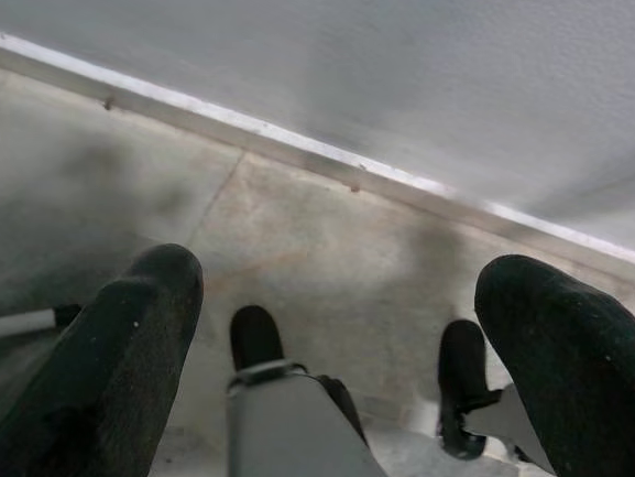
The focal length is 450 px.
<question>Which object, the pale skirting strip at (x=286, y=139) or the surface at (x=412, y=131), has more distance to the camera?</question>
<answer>The pale skirting strip at (x=286, y=139).</answer>
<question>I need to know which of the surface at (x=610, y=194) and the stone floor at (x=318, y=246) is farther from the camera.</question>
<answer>The stone floor at (x=318, y=246).</answer>
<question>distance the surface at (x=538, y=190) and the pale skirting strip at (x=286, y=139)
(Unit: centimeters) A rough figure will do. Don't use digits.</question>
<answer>Thirty-one centimetres.</answer>
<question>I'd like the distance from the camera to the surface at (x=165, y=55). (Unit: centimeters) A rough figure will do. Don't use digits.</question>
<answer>Forty-seven centimetres.</answer>
